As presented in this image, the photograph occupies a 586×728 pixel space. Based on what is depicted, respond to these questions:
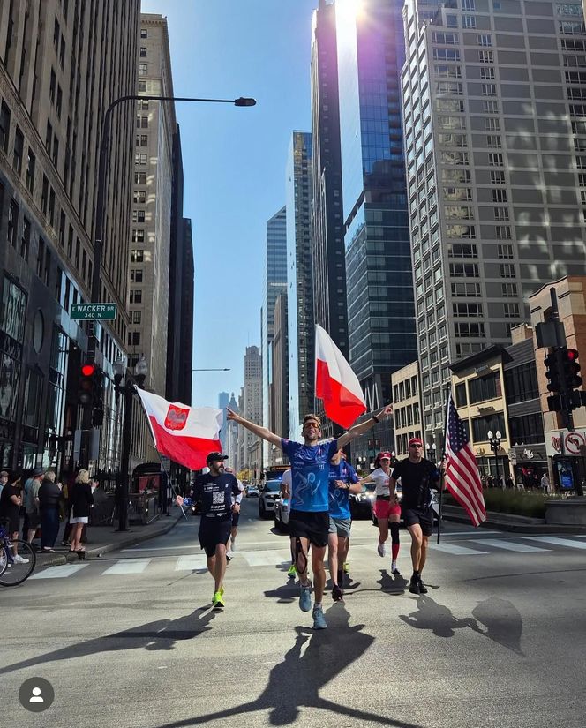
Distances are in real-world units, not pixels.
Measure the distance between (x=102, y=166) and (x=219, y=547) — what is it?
40.2ft

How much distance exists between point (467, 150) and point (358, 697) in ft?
278

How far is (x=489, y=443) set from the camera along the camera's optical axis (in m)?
60.6

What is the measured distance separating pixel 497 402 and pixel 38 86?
49.5 m

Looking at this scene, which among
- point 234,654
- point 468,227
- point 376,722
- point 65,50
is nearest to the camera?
point 376,722

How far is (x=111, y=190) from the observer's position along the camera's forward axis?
52.5 m

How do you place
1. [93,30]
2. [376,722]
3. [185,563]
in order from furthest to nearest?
1. [93,30]
2. [185,563]
3. [376,722]

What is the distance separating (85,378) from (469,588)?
370 inches

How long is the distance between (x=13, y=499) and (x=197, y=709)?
9401mm

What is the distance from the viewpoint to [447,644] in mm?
5504

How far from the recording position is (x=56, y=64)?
108 ft

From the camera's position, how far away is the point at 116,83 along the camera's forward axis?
5450 centimetres

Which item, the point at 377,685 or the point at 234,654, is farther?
the point at 234,654

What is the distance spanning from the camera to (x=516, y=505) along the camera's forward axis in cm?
1992

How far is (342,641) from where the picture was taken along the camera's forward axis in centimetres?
573

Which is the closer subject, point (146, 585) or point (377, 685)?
point (377, 685)

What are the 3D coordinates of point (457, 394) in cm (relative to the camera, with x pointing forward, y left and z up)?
(7050, -1989, -373)

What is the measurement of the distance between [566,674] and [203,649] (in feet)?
10.4

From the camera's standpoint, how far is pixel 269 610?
7312mm

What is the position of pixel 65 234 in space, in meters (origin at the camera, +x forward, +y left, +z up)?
(35.50, 13.83, 7.89)

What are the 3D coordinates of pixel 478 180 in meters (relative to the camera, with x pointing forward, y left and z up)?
(78.19, -24.90, 24.60)

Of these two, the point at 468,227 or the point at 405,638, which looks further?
the point at 468,227

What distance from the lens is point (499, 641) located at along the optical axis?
5.60 metres
